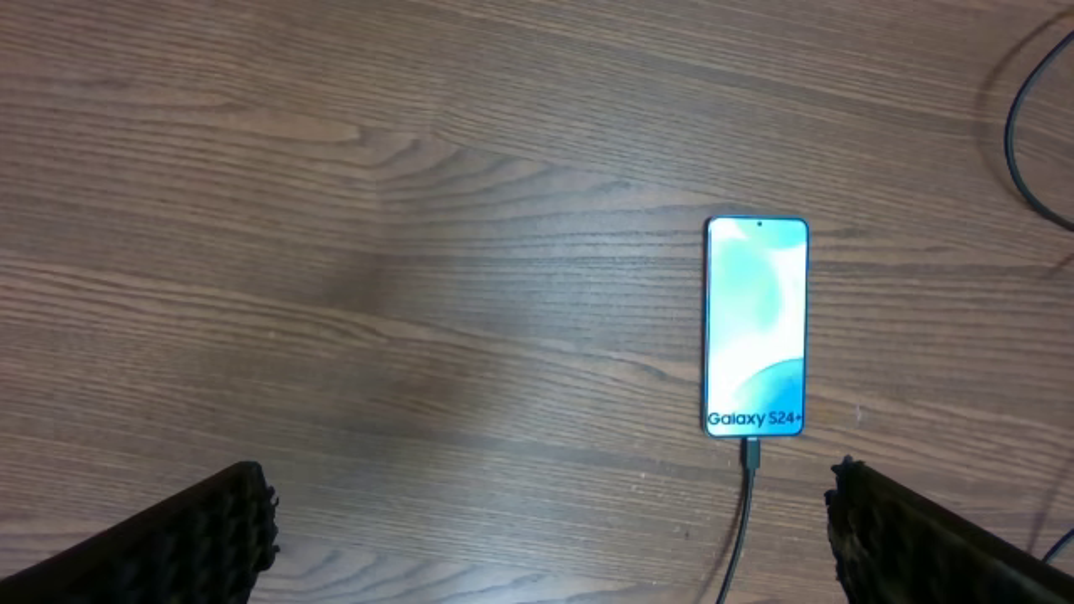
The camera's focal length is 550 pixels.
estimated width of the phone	0.075 metres
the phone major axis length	0.157 metres
